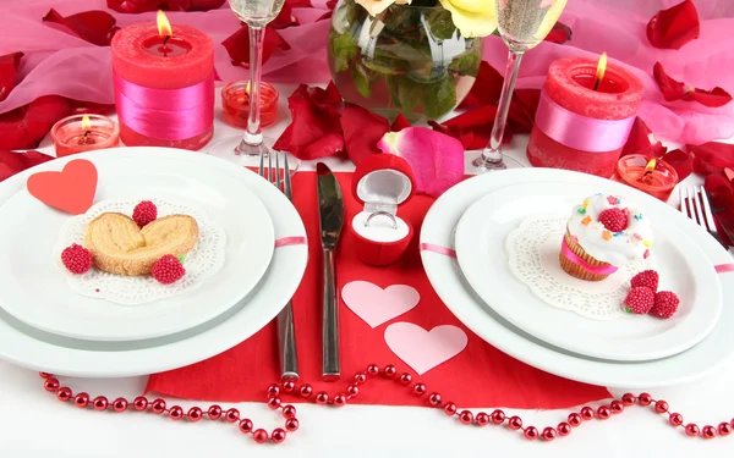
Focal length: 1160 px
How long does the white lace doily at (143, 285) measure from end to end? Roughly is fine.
13 cm
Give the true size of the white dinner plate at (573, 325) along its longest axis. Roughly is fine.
21 cm
